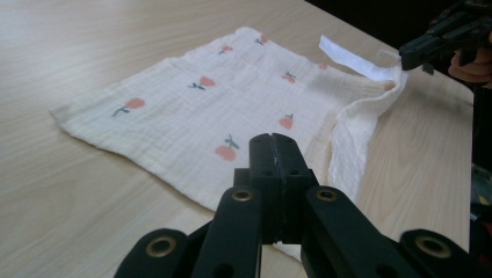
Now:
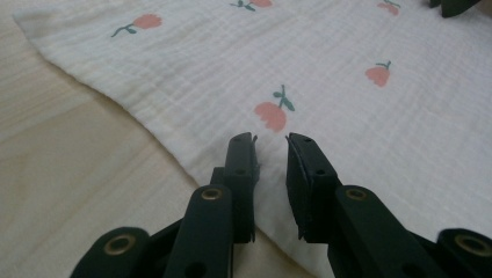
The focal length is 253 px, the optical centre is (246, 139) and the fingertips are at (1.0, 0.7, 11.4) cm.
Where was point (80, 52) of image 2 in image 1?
[95, 129]
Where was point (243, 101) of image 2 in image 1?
[206, 148]
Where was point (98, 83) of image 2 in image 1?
[112, 147]
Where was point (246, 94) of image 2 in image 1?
[208, 143]
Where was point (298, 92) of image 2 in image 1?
[240, 137]
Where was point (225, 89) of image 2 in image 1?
[194, 142]
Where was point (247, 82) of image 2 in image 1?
[207, 136]
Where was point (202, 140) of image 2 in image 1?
[186, 173]
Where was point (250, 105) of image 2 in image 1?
[211, 149]
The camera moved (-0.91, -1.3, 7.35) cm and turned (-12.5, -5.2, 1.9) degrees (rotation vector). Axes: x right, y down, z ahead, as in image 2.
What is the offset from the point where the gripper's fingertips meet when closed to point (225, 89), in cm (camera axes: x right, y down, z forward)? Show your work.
Match in image 1: (194, 142)
Lens distortion: small
Corrected for the turn = (194, 142) rotated by (12.5, 5.2, -1.9) degrees = (216, 88)
Parallax in x = 216 − 225 = -9 px, too small to triangulate
Depth ≈ 13.7 cm
Right of the camera = (x − centre x) × depth / focal length = (225 − 246) × 13.7 / 253 = -1.1 cm
Down from the camera = (y − centre y) × depth / focal length = (89 − 139) × 13.7 / 253 = -2.7 cm
From the fingertips = (right, down, depth) − fingertips = (-1.1, -2.7, 13.7) − (1.0, 0.7, 11.4) = (-2.1, -3.4, 2.3) cm
Between the fingers? no
